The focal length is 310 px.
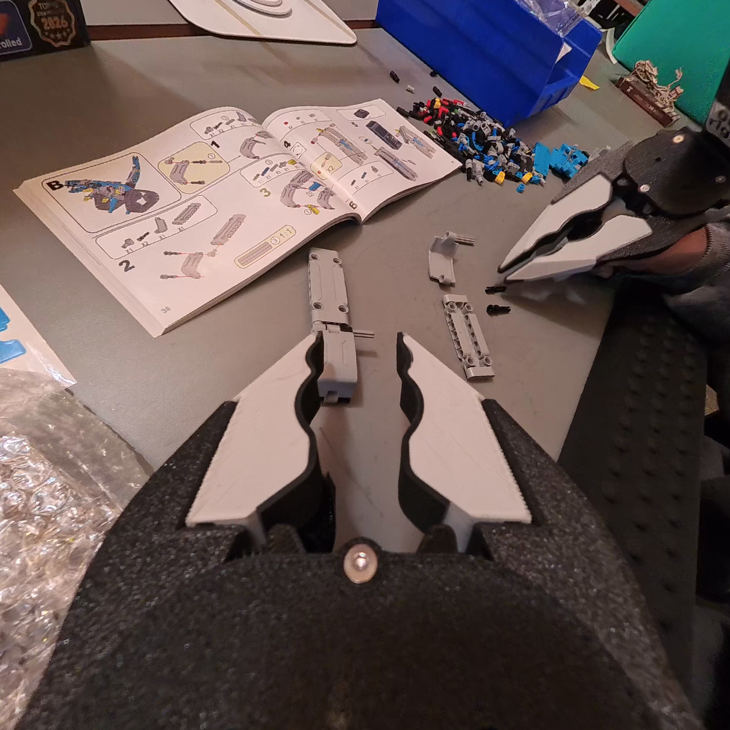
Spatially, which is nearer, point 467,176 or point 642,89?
point 467,176

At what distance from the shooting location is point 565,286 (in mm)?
324

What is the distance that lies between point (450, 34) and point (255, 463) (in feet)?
1.994

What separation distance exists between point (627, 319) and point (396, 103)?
1.191 ft

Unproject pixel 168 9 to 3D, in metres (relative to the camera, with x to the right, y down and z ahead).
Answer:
(-0.197, -0.357, 0.308)

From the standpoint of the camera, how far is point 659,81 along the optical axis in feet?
3.109

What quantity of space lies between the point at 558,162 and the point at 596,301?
25.6cm

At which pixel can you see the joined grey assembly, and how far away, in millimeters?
(330, 292), 203 millimeters

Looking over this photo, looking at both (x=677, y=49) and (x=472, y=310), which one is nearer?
(x=472, y=310)

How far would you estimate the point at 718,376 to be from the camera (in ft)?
1.078

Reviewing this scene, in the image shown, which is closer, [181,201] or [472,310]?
[181,201]

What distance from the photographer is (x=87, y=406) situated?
0.478 feet

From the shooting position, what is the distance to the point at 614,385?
0.826 ft

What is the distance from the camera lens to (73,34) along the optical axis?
0.779ft

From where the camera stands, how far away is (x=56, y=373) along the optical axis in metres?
0.148

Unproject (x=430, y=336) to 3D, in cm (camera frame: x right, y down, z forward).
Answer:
(5.0, -2.2, 23.4)

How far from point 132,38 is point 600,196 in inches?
16.67

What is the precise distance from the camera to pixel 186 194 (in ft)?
0.673
